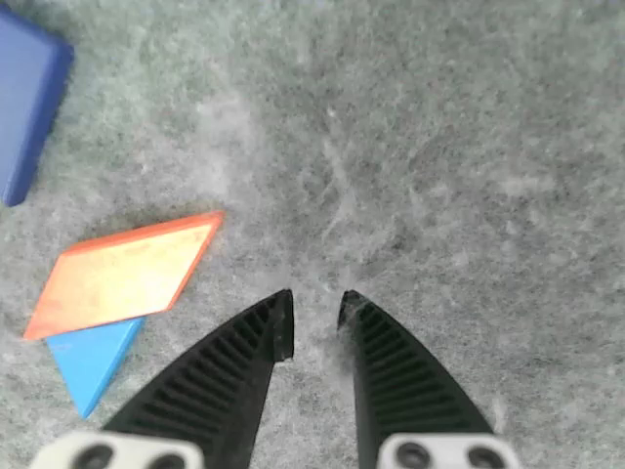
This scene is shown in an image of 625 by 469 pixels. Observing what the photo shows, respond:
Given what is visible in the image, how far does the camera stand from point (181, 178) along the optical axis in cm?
12.7

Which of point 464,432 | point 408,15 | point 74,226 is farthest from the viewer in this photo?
point 74,226

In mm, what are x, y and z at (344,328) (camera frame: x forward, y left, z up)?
(140, -7, -30)

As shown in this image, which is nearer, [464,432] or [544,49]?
[464,432]

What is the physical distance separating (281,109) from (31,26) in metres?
0.065

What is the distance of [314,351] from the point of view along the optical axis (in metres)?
0.144

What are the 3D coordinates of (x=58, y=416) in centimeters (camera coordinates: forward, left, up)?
(15.9, 9.6, -6.6)

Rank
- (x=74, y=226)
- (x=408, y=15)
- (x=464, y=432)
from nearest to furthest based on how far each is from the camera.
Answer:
(x=464, y=432)
(x=408, y=15)
(x=74, y=226)

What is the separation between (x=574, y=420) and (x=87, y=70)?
185 millimetres

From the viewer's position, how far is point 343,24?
0.113 m

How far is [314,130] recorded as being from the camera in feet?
0.398

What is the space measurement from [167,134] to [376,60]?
0.199 feet

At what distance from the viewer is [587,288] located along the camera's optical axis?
0.438 feet

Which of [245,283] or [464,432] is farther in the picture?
[245,283]

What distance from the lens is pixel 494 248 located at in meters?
0.130

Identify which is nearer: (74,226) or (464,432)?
(464,432)

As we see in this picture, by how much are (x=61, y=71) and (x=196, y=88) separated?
0.112 feet

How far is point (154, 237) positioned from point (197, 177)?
0.069 ft

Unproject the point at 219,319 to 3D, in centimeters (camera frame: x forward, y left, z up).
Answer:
(14.2, 3.4, -2.7)

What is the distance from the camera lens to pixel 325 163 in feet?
0.407

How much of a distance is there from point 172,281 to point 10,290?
0.059 m

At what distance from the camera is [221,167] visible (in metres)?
0.126

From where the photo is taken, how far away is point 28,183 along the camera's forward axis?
0.127 metres
